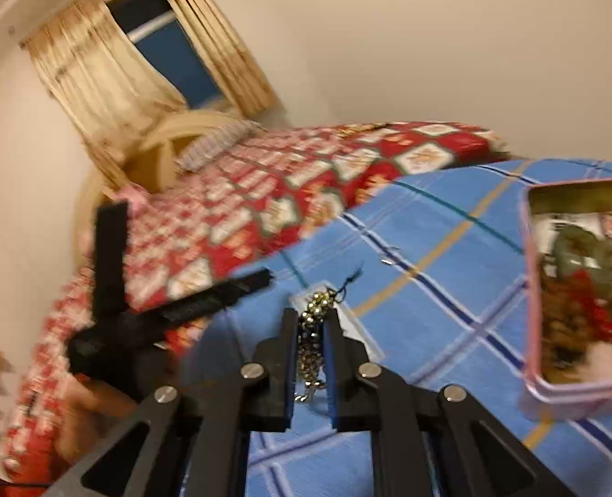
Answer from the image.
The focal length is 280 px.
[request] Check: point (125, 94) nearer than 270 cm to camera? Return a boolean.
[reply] true
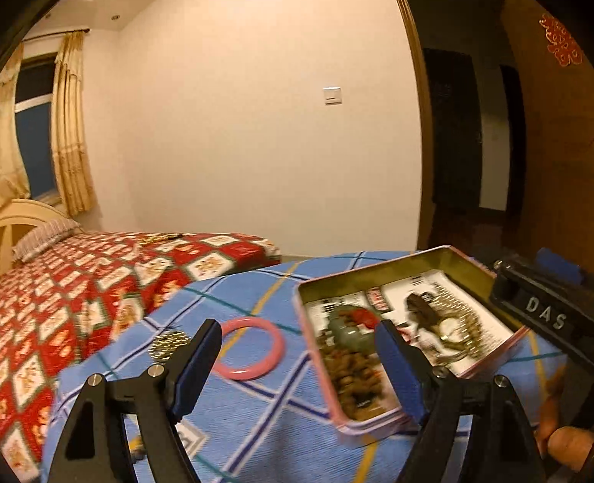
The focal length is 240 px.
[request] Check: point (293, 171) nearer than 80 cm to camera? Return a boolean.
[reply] false
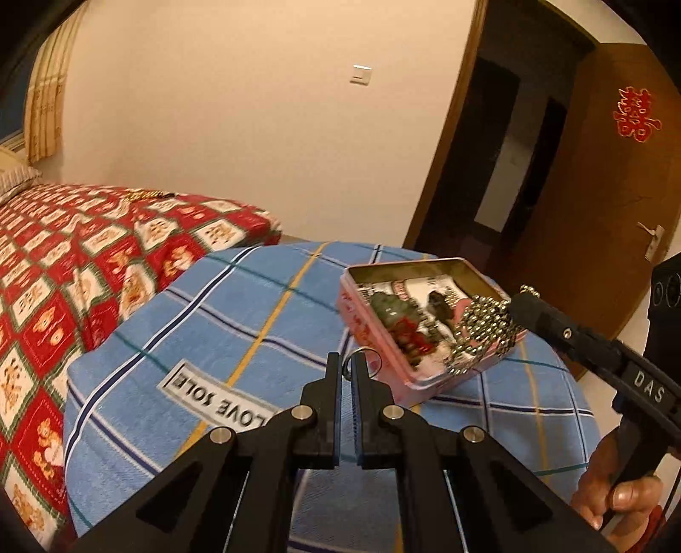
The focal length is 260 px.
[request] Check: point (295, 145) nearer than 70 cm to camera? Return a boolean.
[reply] false
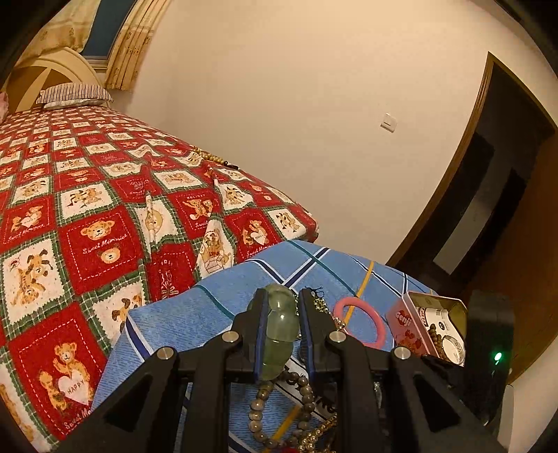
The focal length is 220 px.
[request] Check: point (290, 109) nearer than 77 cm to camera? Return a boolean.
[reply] false
